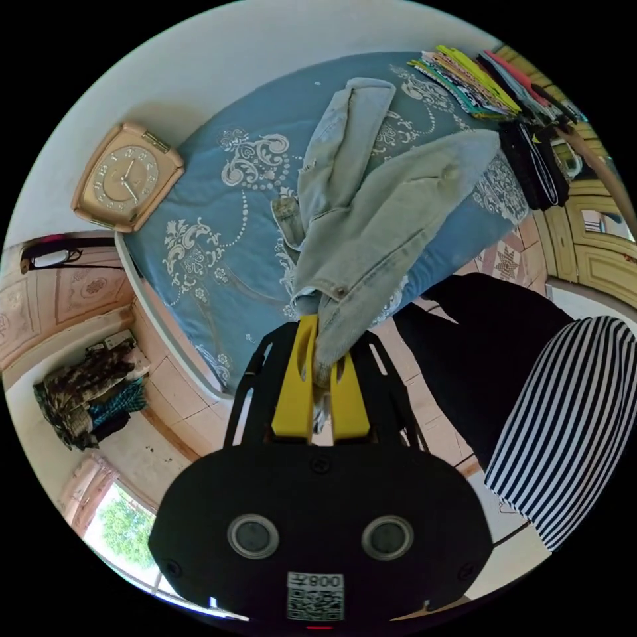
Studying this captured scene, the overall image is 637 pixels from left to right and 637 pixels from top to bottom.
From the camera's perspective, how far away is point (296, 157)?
0.481 m

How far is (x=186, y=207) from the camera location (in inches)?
21.48

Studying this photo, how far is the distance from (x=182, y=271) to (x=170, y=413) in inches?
92.66

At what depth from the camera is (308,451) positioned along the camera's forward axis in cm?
5.1

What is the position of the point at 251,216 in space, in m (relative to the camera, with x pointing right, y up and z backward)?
(-0.241, 0.374, -0.558)

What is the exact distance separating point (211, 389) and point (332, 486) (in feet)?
2.712

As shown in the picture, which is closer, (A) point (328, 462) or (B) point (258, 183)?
(A) point (328, 462)

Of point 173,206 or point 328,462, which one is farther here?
point 173,206

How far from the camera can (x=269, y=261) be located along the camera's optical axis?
1.981ft

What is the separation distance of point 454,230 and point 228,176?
0.848 metres

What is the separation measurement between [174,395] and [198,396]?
0.467 m

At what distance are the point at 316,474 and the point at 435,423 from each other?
7.487ft

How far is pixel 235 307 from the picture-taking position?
0.667 meters

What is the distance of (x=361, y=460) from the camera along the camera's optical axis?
48 mm

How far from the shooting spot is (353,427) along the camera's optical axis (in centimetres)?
6.3

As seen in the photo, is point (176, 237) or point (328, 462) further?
point (176, 237)

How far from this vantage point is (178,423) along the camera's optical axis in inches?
73.53

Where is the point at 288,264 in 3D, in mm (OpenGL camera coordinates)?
(-111, 203, -604)

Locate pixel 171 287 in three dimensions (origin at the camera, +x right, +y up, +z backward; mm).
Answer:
(-659, 162, -651)

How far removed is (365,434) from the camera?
63 mm

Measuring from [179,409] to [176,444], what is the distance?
0.838 meters
